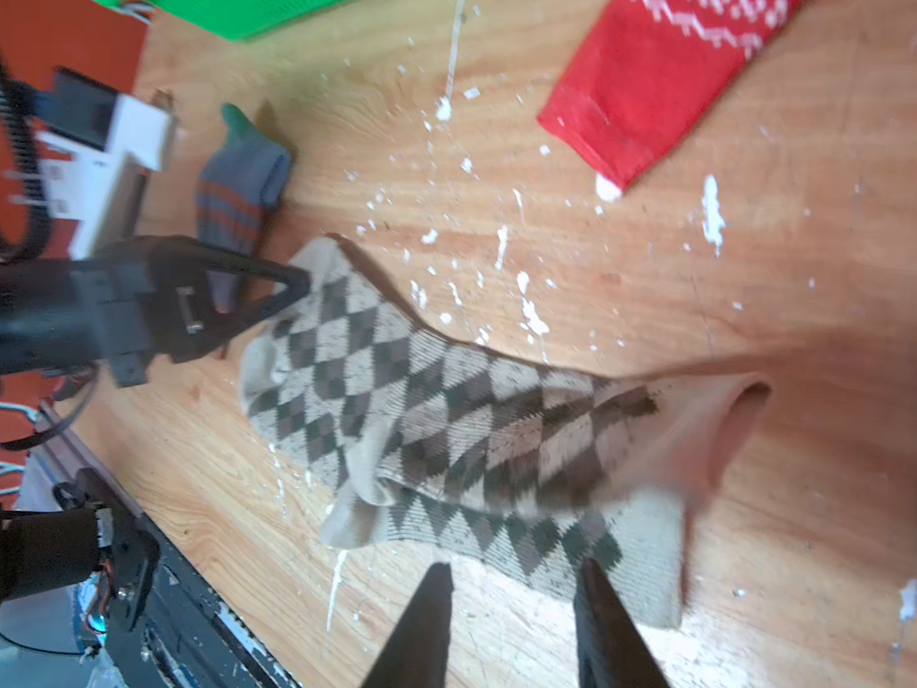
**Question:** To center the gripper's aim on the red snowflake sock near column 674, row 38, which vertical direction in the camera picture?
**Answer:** up

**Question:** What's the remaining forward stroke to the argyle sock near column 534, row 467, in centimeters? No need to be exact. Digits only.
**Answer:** 8

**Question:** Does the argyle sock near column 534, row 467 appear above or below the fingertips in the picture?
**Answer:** above

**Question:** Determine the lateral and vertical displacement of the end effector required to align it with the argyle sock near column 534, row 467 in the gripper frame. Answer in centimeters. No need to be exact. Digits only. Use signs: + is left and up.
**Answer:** [-1, -4]

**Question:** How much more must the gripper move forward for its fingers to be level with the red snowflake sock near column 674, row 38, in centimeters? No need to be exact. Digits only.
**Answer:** 16

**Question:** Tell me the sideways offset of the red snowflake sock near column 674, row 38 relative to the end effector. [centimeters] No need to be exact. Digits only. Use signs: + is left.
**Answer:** -7

